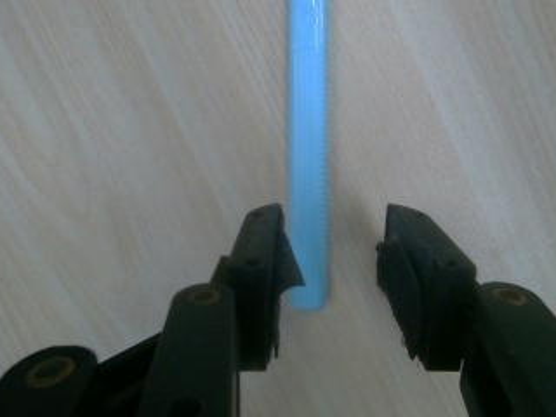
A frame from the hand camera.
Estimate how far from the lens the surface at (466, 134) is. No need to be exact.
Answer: Approximately 12 centimeters.
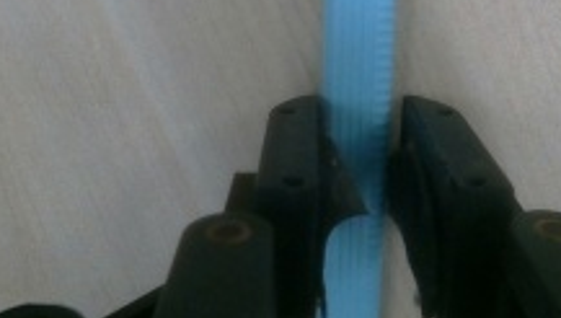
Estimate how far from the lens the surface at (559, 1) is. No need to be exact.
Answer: Approximately 10 centimeters.
